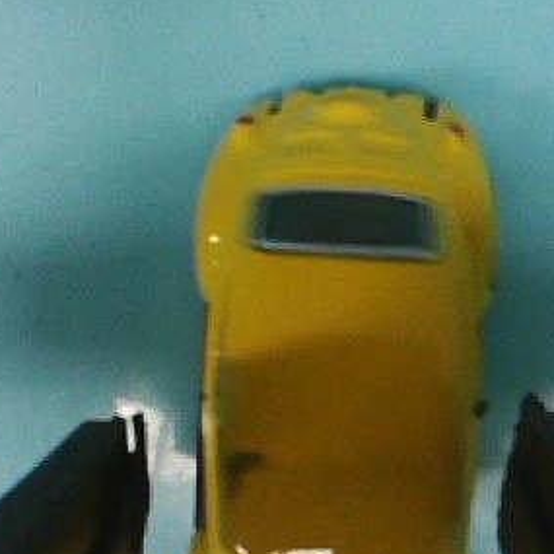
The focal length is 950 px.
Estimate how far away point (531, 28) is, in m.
0.158
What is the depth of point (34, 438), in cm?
16.4
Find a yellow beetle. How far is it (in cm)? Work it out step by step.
Position in the image: (345, 226)
Endpoints: (203, 413), (477, 426)
Size in the image = √((477 − 203)² + (426 − 413)²) = 274 px
Physical size ≈ 3.6 cm
Depth = focal length × physical size ÷ size in the image = 950 × 3.6 ÷ 274 = 12.5 cm
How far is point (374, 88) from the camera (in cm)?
15.9
